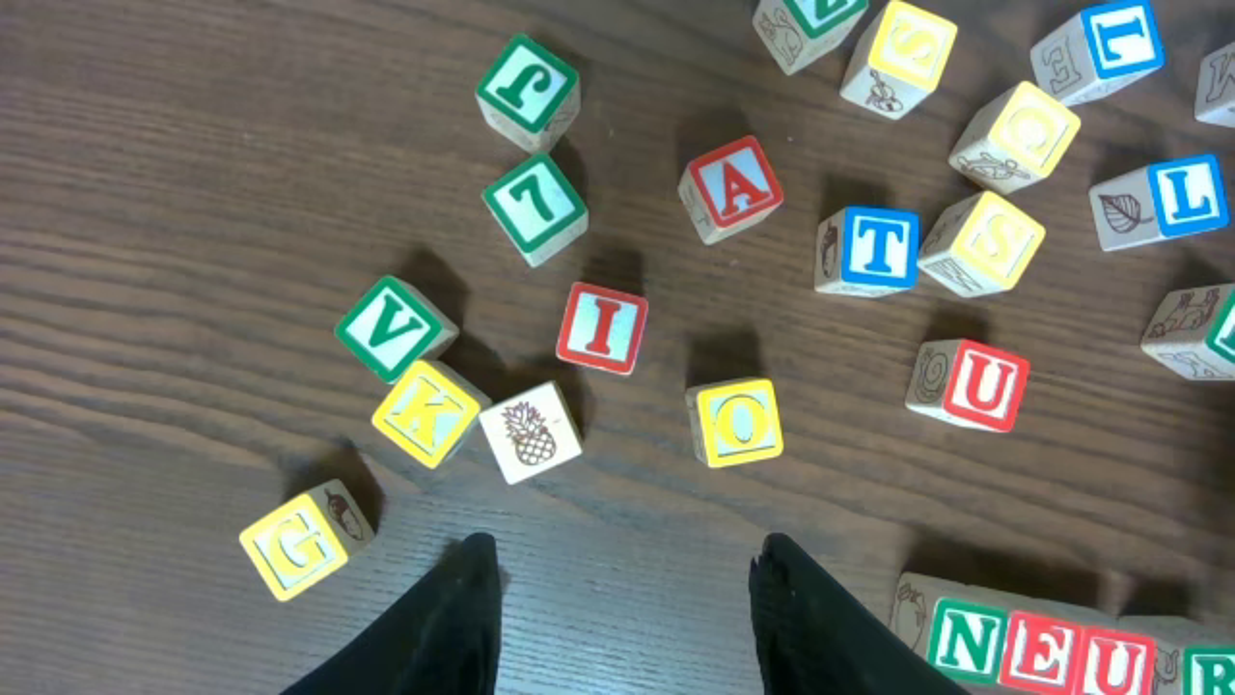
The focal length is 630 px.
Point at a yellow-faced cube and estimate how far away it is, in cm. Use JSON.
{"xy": [315, 531], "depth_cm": 22.8}
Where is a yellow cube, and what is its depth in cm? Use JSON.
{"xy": [431, 408], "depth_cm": 23.2}
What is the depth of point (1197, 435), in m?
0.278
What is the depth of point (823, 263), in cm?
26.3
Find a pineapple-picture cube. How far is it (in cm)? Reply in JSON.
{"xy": [529, 425], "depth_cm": 23.4}
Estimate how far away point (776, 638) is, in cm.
8.4
